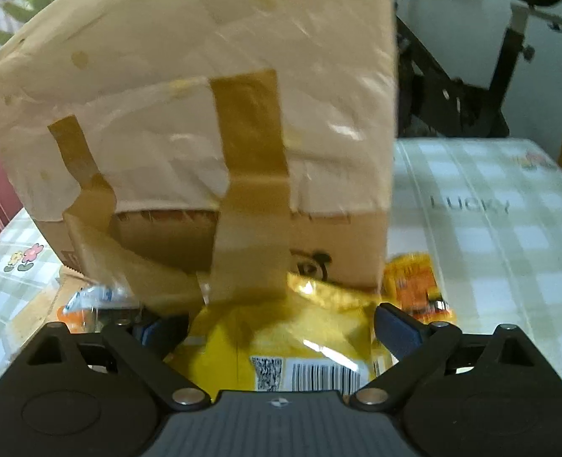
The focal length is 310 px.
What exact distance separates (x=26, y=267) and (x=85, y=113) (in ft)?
1.04

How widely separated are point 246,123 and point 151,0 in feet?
0.22

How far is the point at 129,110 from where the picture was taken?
0.13 m

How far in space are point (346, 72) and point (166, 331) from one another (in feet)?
0.37

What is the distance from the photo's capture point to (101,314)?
18.5 centimetres

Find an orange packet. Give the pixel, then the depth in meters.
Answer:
[412,283], 0.204 meters

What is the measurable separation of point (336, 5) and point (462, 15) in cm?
131.1

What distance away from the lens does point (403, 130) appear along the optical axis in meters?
1.26

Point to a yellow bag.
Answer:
(295, 338)

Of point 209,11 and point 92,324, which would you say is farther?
point 92,324

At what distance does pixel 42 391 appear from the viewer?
45mm

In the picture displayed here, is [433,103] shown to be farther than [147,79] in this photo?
Yes

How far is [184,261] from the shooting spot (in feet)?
0.64

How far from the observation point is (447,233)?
0.25m

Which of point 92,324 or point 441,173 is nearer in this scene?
point 92,324

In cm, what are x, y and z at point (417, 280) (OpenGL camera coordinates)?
(9.6, -3.6, -20.5)

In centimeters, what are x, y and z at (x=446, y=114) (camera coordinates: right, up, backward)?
(58.7, 40.4, -95.1)

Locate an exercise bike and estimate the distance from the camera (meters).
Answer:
(504, 69), 0.685 meters

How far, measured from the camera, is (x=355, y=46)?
0.10 metres

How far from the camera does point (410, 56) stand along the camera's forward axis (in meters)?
0.96
